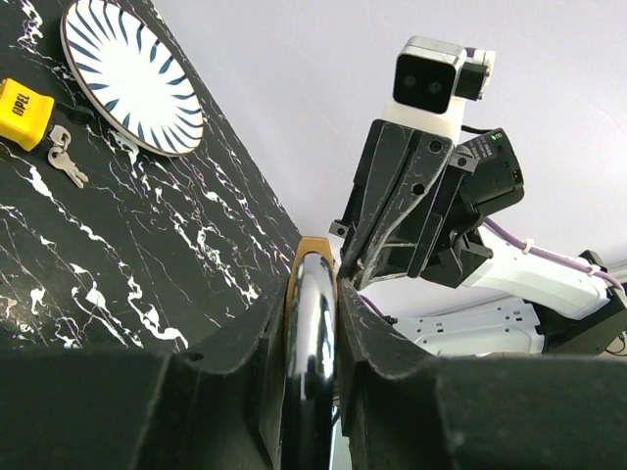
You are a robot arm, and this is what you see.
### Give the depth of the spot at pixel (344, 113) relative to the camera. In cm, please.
Maybe 70.4 centimeters.

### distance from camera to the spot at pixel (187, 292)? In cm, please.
It's about 43.8 centimeters away.

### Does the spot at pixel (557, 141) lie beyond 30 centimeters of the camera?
Yes.

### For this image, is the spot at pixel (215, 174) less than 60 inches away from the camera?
Yes.

